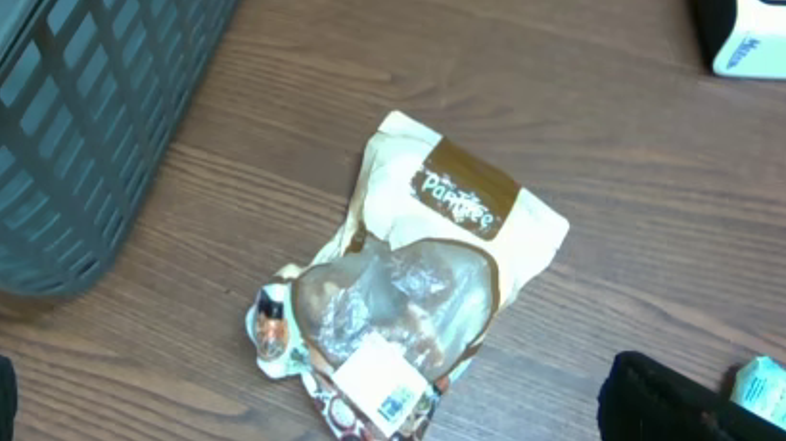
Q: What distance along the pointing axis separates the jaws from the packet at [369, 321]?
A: ~232 mm
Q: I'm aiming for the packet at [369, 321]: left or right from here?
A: right
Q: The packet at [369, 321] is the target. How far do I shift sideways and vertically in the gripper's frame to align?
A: right 42 mm; down 188 mm
